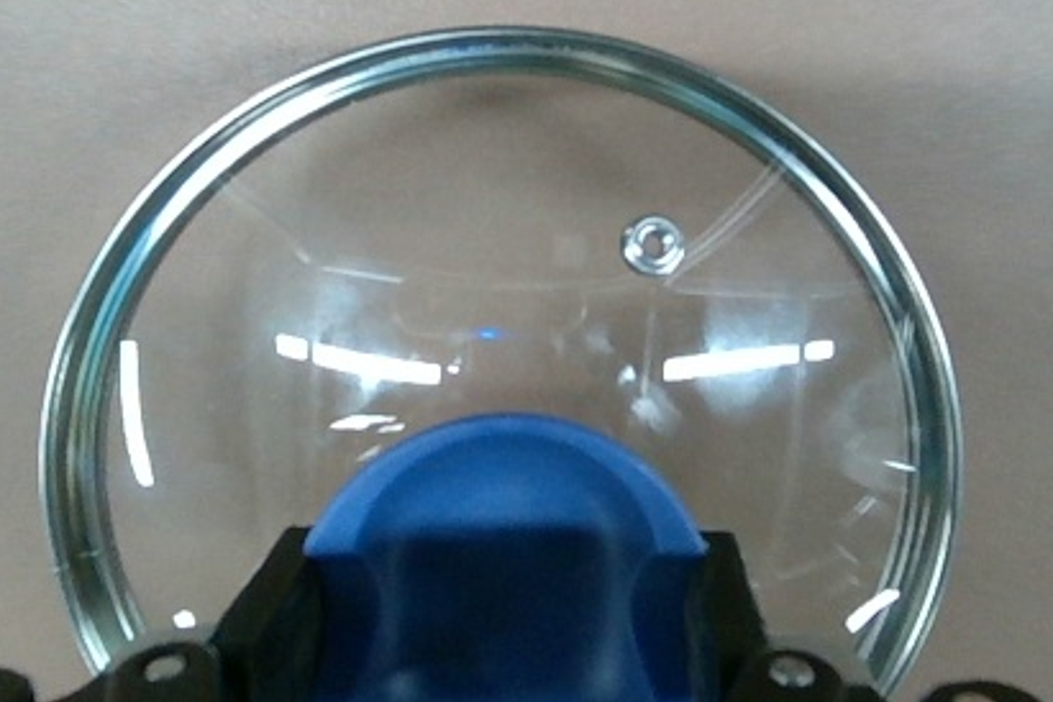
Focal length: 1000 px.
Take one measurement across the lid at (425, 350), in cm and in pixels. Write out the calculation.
Physical size ≈ 17.4 cm
Endpoints: (60, 341), (949, 364)
Size in pixels = √((949 - 60)² + (364 - 341)²) = 889 px
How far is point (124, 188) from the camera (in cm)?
23.6
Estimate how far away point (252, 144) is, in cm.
18.6
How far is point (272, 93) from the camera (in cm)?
18.6
